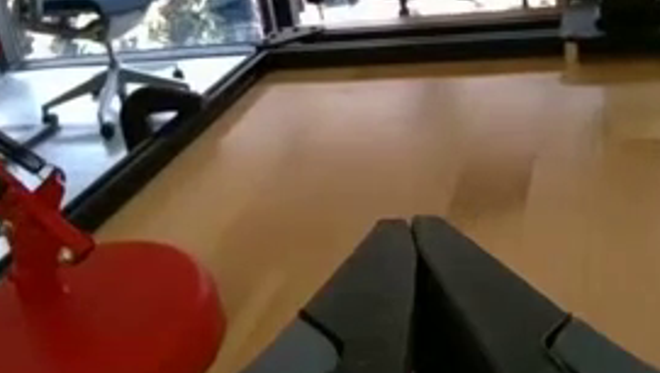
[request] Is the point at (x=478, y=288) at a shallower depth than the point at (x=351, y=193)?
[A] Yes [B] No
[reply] A
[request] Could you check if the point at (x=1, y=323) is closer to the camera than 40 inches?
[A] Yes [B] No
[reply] A
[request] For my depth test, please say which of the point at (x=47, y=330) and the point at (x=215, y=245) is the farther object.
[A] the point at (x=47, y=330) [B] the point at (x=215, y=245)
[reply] B
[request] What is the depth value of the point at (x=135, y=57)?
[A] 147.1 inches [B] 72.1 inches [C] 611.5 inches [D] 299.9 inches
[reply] A
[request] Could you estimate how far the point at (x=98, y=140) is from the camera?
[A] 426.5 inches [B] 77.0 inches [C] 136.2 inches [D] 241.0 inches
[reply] C
